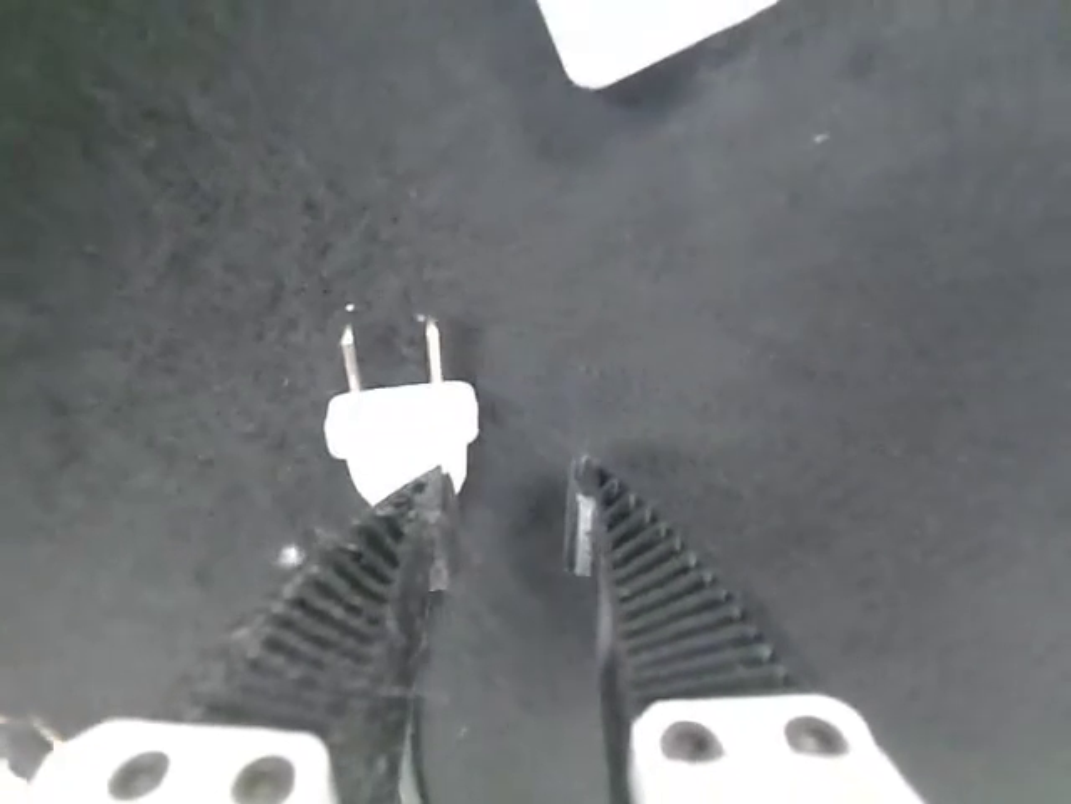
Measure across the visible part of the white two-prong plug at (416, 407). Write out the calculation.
Physical size ~ 2.7 cm
Edges: (325, 420), (477, 399)
Size in the image = sqrt((477 - 325)**2 + (420 - 399)**2) = 153 px
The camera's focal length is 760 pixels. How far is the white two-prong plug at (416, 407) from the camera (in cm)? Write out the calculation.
Depth = focal length * physical size / size in the image = 760 * 2.7 / 153 = 13.4 cm
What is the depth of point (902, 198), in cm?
12.4
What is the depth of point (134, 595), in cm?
14.3
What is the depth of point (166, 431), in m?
0.131
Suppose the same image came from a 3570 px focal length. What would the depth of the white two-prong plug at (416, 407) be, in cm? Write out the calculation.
Depth = focal length * physical size / size in the image = 3570 * 2.7 / 153 = 63.0 cm
